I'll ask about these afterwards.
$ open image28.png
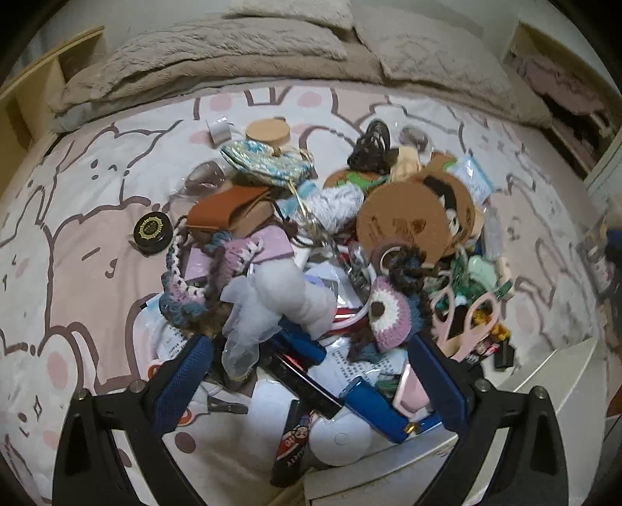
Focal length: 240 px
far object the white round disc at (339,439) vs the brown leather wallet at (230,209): The brown leather wallet.
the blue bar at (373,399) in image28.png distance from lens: 16.2 cm.
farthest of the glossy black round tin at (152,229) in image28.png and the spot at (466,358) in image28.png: The glossy black round tin at (152,229) in image28.png.
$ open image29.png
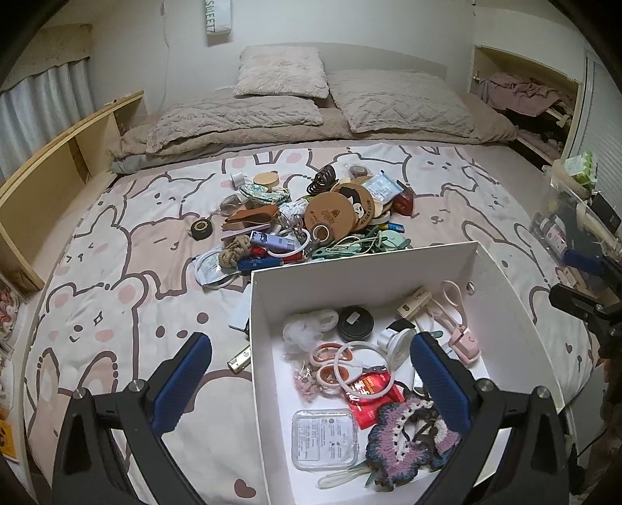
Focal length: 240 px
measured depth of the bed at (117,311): 33.5 cm.
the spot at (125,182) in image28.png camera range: 26.3 cm.
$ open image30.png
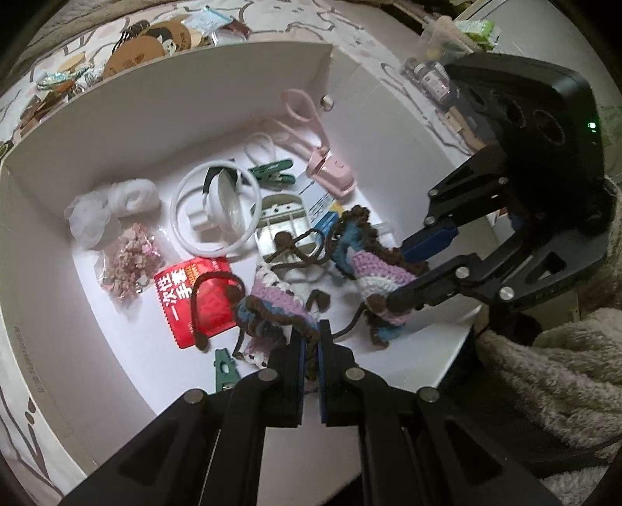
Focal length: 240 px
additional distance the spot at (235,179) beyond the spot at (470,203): 6.8 cm.
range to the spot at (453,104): 42.4 cm.
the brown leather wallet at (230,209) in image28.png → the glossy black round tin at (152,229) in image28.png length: 11.4 cm.
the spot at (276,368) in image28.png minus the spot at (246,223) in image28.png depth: -3.9 cm.
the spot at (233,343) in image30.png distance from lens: 18.0 cm.
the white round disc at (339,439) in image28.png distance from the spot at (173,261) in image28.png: 21.4 cm.
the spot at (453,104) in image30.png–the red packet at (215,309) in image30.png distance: 68.0 cm.
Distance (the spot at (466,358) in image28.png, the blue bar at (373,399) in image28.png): 11.2 cm.
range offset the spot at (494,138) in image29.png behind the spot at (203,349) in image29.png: 73.1 cm.
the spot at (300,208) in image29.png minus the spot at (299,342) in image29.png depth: 19.3 cm.
